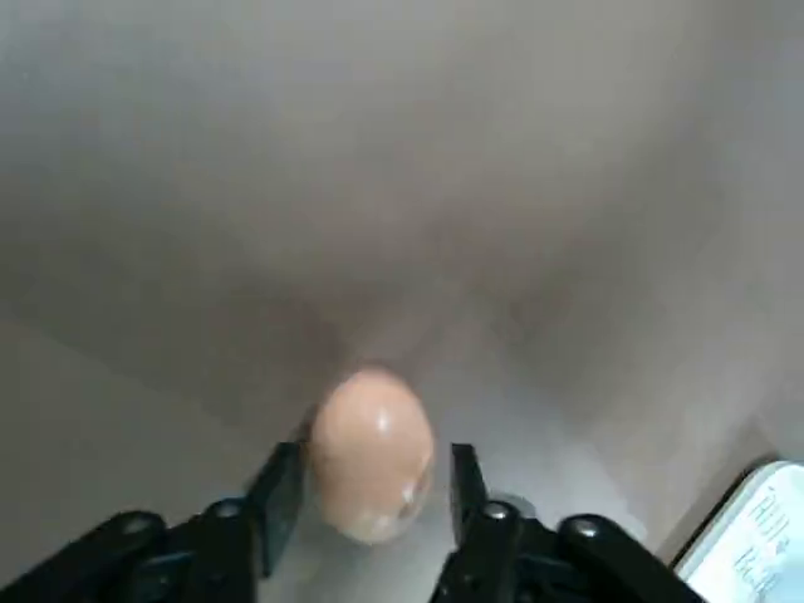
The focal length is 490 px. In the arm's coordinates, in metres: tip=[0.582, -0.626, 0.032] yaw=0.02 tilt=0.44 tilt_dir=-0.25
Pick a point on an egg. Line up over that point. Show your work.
Egg: at (372, 446)
Where the gripper would land: (378, 466)
Error right in the image ~ -0.006 m
Error up in the image ~ 0.015 m
Image right, in the arm's axes = (cos(yaw), sin(yaw)) = (cos(0.02), sin(0.02)) = (1.000, 0.020)
Image up, in the arm's axes = (-sin(yaw), cos(yaw)) = (-0.020, 1.000)
Move = error right * image right + error up * image up = -0.006 * (1.000, 0.020) + 0.015 * (-0.020, 1.000) = (-0.006, 0.015) m
Target = tip + move = (0.582, -0.626) + (-0.006, 0.015) = (0.576, -0.611) m
Length of the move = sqrt((-0.006)**2 + 0.015**2) = 0.016 m
Lined up before moving (within 0.02 m)? 0.016 < 0.02, so yes
